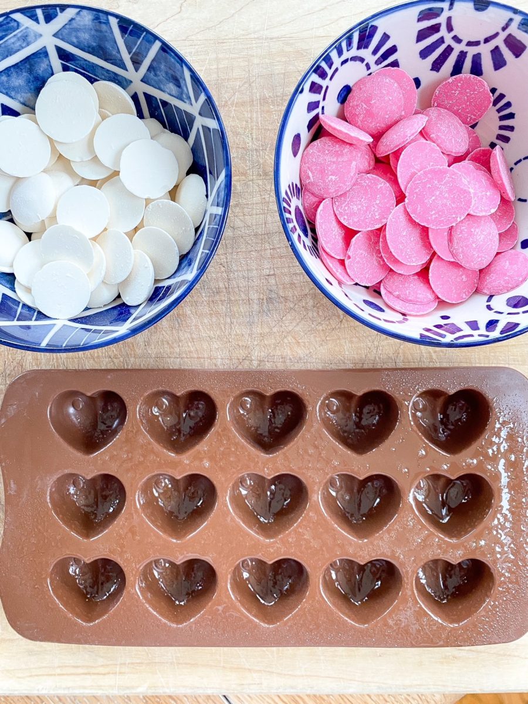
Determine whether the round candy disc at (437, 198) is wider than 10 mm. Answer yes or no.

Yes.

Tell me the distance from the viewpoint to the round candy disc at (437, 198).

315 mm.

